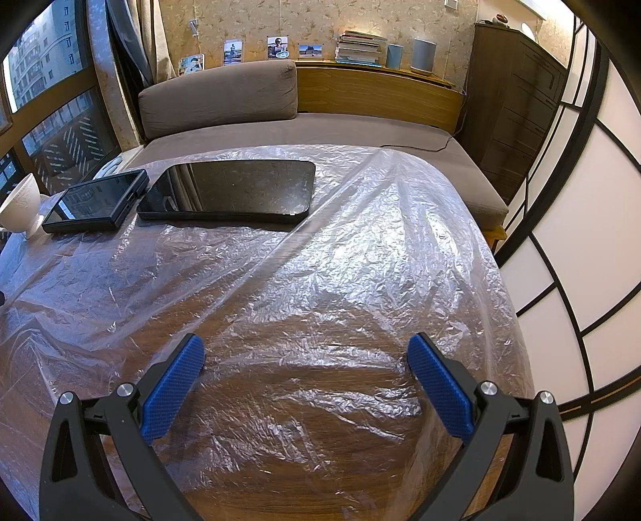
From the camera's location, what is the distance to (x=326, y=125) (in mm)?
1095

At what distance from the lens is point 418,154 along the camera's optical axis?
958mm

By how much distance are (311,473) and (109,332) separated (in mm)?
129

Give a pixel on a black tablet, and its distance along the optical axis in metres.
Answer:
(232, 188), 0.166 metres

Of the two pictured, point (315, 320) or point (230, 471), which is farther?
point (315, 320)

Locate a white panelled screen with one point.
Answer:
(573,248)

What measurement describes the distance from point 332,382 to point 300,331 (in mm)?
28

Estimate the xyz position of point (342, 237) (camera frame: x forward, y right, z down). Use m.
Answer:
(0.145, 0.020, -0.019)

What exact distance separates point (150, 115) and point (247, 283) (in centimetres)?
158.3

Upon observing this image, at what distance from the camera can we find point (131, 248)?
0.142 metres

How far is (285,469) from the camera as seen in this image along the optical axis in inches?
2.94

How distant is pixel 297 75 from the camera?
1.024m

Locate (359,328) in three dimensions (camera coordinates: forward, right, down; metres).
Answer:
(0.112, 0.024, 0.027)

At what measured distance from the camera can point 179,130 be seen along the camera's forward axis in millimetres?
1137

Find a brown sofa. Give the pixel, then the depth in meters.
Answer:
(281, 124), 1.105 meters

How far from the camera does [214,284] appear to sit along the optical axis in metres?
0.125

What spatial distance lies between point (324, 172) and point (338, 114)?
4.335 ft

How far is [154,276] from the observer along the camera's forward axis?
5.05 inches

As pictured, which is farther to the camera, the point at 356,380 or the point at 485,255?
the point at 485,255

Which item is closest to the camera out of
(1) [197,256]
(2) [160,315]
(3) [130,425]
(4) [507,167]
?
(3) [130,425]
